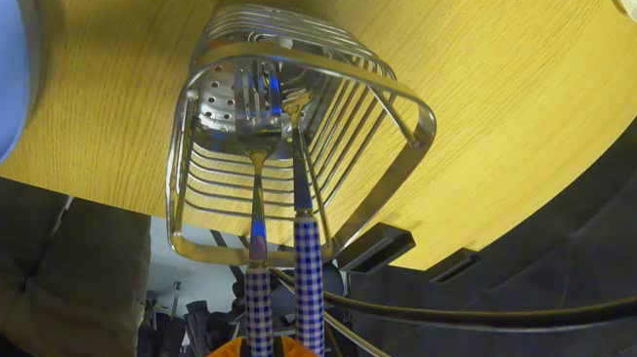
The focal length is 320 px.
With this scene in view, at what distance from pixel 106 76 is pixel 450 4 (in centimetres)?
21.6

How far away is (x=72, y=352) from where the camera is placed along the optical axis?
0.231 metres

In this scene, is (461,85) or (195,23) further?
(461,85)

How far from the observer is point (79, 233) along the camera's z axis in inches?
14.65

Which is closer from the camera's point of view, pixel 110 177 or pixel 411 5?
pixel 411 5

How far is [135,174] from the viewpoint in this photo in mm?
219

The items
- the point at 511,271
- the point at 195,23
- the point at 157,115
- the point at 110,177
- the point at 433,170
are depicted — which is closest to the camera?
the point at 195,23

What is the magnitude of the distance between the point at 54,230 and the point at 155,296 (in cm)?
153.3

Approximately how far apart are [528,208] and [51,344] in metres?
0.626

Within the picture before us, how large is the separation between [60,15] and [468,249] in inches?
20.60

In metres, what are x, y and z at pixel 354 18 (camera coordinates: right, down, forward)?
(0.024, -0.105, 0.161)

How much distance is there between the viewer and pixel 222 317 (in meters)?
0.891

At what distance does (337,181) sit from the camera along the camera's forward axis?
27.2 cm

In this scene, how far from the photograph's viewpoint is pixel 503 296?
2.307 ft

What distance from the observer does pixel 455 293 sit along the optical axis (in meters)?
0.823

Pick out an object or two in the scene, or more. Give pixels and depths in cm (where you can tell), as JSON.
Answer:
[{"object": "wire cutlery holder", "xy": [292, 135]}, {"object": "yellow wooden worktop", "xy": [462, 29], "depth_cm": 17.2}, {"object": "blue-and-white checked handle", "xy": [260, 341], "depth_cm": 11.3}]

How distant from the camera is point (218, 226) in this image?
29.0 cm

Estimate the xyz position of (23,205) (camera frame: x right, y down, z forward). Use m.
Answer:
(-0.425, 0.028, 0.321)
